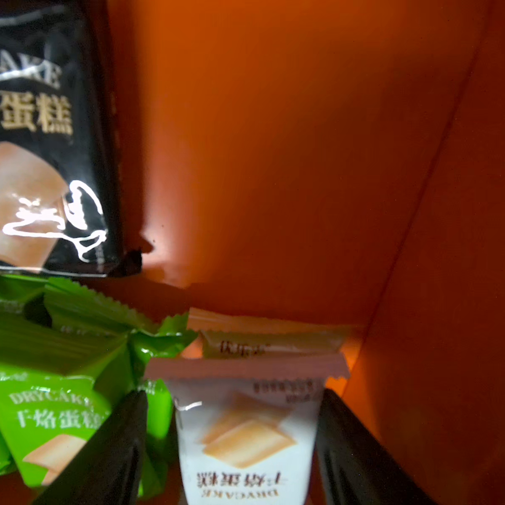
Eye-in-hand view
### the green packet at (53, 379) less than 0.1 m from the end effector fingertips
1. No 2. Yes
2

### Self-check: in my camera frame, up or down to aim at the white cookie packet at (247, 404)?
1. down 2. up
2

